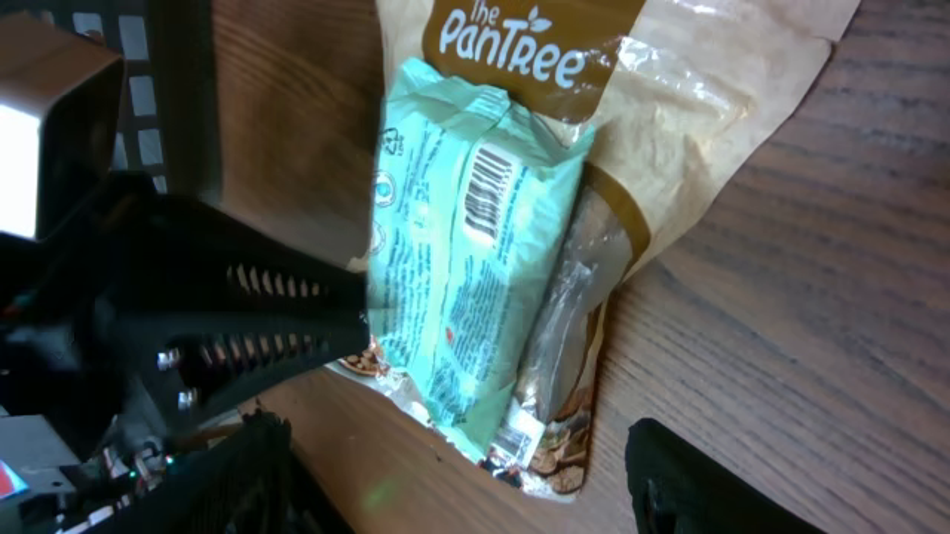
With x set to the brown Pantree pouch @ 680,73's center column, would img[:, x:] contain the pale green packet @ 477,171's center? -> No.
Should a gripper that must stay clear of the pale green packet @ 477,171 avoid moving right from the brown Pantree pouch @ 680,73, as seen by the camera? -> No.
